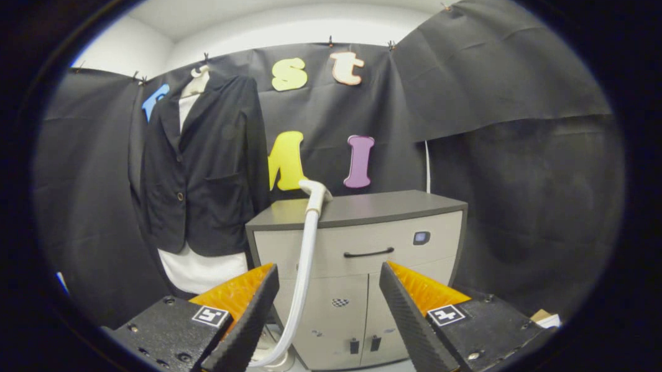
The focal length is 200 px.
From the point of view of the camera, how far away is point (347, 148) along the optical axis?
3.182 feet

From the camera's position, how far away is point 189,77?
17.78 inches

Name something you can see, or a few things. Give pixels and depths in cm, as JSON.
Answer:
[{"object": "garment steamer", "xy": [315, 194], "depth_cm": 47.1}, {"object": "dark suit jacket", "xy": [202, 166], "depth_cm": 44.9}, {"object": "white garment", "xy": [202, 268], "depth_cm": 42.9}]

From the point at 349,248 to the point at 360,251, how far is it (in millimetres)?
25

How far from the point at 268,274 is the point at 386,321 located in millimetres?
554

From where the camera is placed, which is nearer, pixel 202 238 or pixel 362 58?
pixel 202 238

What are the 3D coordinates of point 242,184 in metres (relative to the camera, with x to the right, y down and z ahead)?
(-0.224, -0.004, 0.472)

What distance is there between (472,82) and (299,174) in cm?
89.3

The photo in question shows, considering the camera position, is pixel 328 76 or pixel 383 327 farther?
pixel 328 76

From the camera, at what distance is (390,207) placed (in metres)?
0.465

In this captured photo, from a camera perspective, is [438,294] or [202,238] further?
[202,238]

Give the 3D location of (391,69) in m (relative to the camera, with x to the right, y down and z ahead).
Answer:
(0.344, -0.771, 0.922)

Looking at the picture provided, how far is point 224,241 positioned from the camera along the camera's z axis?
446 millimetres

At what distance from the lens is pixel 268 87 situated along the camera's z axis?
0.903 meters

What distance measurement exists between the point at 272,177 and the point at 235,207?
0.482 metres

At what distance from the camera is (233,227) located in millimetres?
453

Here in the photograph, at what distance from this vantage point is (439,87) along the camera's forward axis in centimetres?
67.1

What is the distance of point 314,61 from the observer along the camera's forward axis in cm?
90.9
